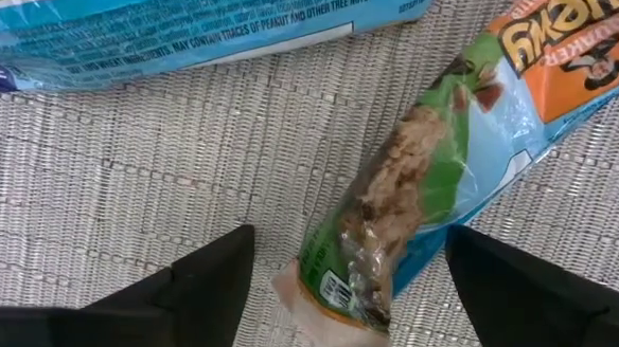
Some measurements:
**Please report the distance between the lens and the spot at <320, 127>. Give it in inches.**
4.3 in

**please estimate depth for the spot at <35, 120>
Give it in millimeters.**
108 mm

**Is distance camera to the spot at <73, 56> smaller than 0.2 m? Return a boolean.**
true

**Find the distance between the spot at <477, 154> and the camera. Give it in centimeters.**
9.5 cm

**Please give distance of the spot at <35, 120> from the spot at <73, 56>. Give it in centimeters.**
3.9 cm

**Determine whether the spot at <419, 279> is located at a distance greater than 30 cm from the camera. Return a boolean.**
false

